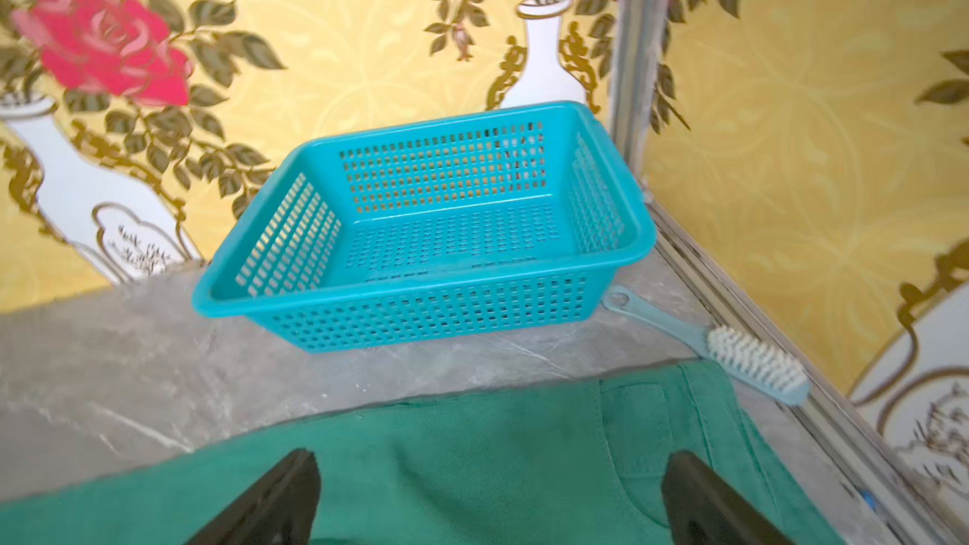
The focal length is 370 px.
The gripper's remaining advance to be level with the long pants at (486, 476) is 4.2 inches.
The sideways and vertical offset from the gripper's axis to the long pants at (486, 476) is 0.2 inches right and 6.1 inches down.
